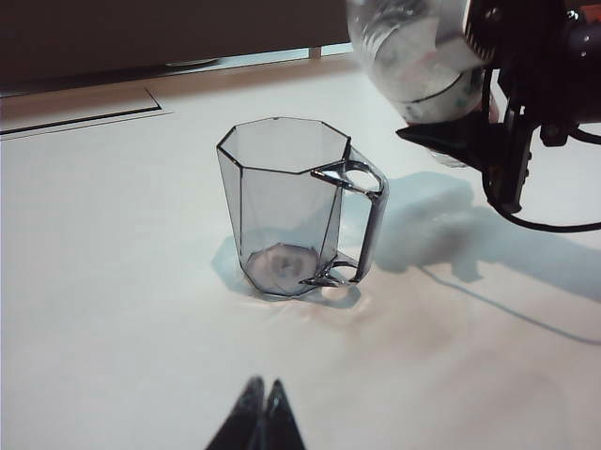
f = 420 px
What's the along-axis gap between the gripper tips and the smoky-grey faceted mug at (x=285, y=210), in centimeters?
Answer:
15.9 cm
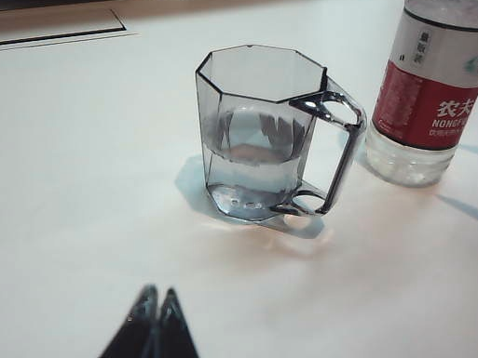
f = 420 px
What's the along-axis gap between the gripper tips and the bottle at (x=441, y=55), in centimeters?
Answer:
20.2 cm
